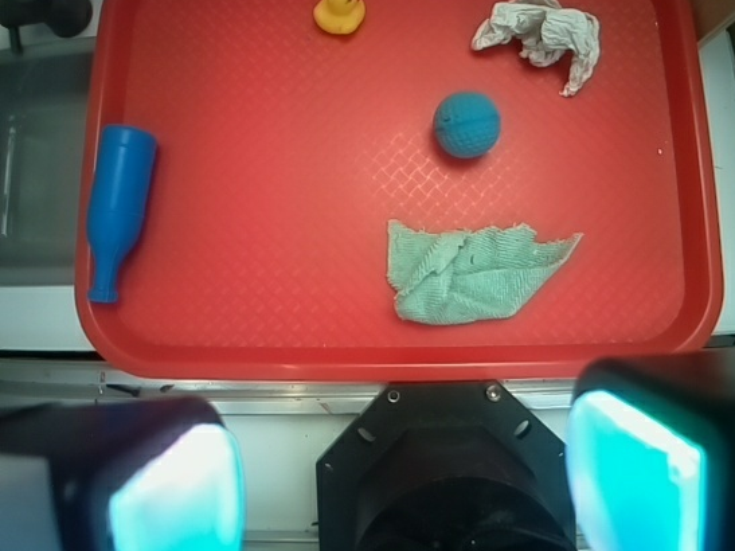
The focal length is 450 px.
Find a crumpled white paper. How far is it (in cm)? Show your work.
Location: (540, 32)
Endpoints: (492, 11), (595, 64)
Size in pixels = sqrt((595 - 492)**2 + (64 - 11)**2) = 116 px
Physical size ~ 7.8 cm
Depth = focal length * physical size / size in pixels = 450 * 7.8 / 116 = 30.3 cm
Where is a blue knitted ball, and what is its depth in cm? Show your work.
Location: (466, 125)
Endpoints: (434, 124), (500, 124)
Size in pixels = 500 - 434 = 66 px
Physical size ~ 4.1 cm
Depth = focal length * physical size / size in pixels = 450 * 4.1 / 66 = 28.0 cm
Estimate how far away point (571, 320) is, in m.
0.292
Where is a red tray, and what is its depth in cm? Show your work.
Location: (269, 347)
Endpoints: (85, 155), (710, 155)
Size in pixels = 710 - 85 = 625 px
Physical size ~ 41.8 cm
Depth = focal length * physical size / size in pixels = 450 * 41.8 / 625 = 30.1 cm
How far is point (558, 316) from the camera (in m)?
0.292
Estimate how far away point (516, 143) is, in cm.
30.0
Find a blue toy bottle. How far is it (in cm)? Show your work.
Location: (118, 206)
Endpoints: (101, 302), (132, 126)
Size in pixels = sqrt((132 - 101)**2 + (302 - 126)**2) = 179 px
Physical size ~ 11.3 cm
Depth = focal length * physical size / size in pixels = 450 * 11.3 / 179 = 28.4 cm
